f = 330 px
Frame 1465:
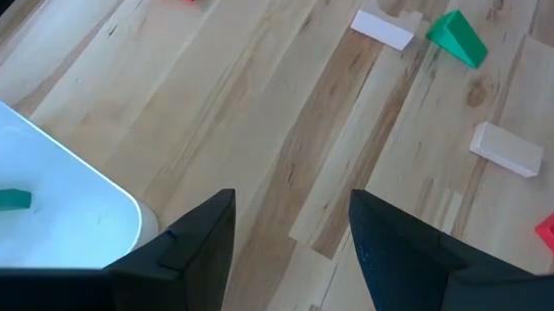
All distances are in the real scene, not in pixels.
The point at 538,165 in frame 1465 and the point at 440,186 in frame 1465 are 94 mm apart.
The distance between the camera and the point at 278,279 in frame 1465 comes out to 288 mm.
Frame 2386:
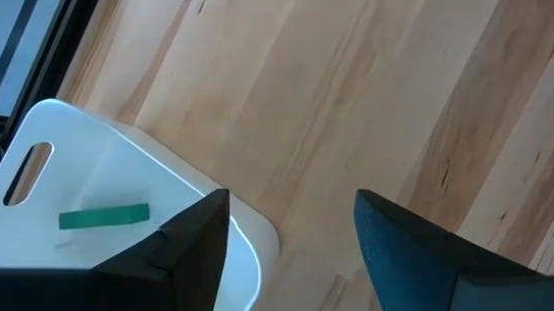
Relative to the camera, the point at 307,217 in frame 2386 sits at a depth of 250 mm.
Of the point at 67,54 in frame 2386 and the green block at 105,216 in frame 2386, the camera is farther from the point at 67,54 in frame 2386.
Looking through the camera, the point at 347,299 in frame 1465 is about 289 mm away.
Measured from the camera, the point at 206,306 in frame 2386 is 77 mm away.
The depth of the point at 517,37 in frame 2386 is 223 mm.
